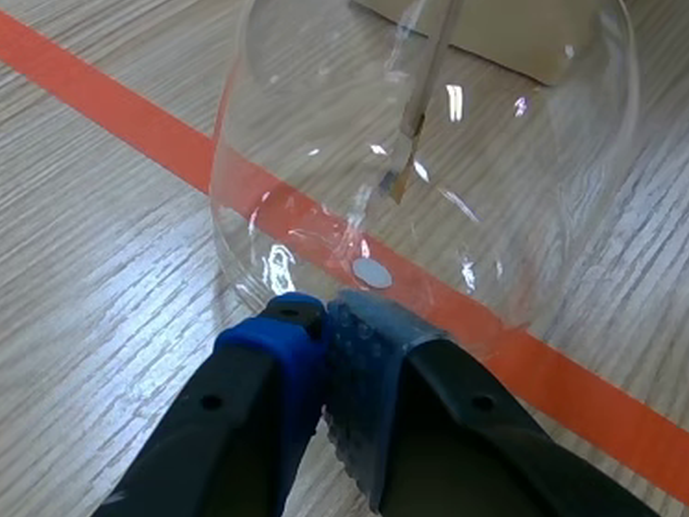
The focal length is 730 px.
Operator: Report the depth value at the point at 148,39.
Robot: 26.5 centimetres
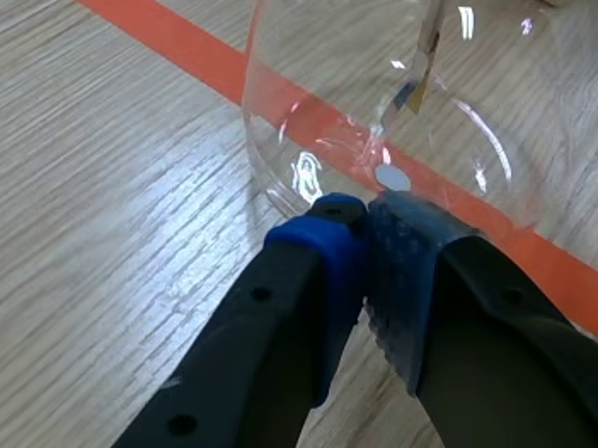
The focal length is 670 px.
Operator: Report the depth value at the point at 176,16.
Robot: 24.4 centimetres
